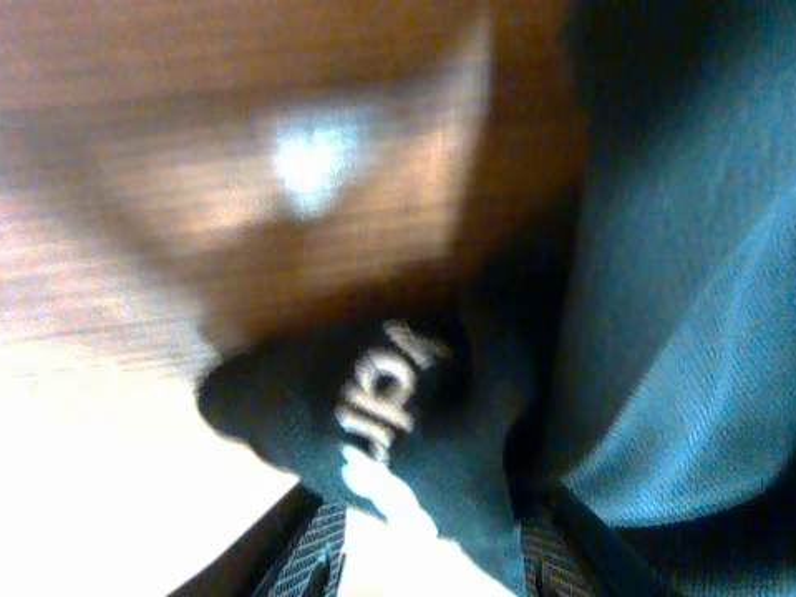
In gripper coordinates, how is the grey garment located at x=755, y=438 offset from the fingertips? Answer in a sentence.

To bring the fingertips to the grey garment located at x=755, y=438, the gripper must move 5.4 cm to the right, 1.3 cm up and 0.1 cm back.

